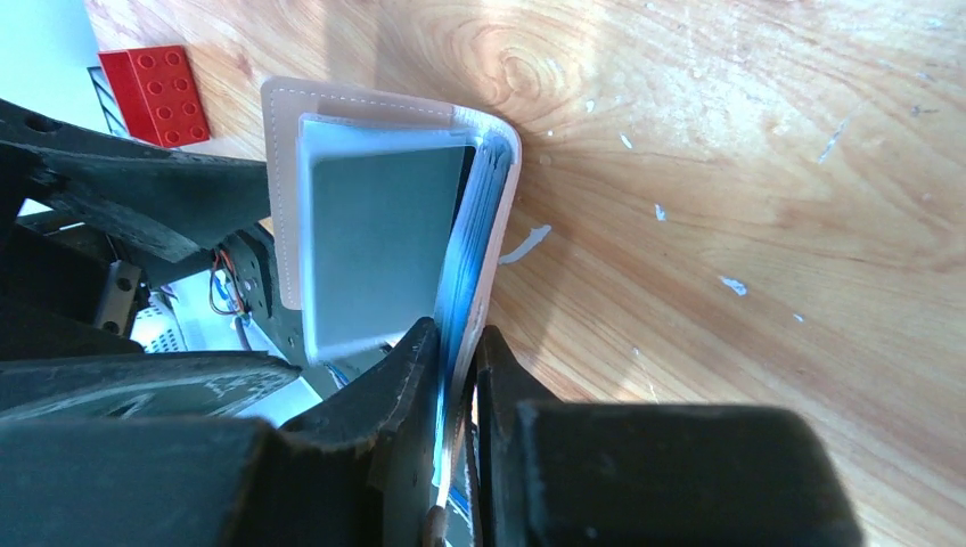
Distance from the claw tips to the silvery grey credit card @ (376, 239) is estimated at 4 cm.
Aligning the TCP with the red brick @ (154, 94) requires a shift to the left.
Counting only the direction the gripper points, the red brick @ (154, 94) is ahead of the jaw tips by 21 cm.
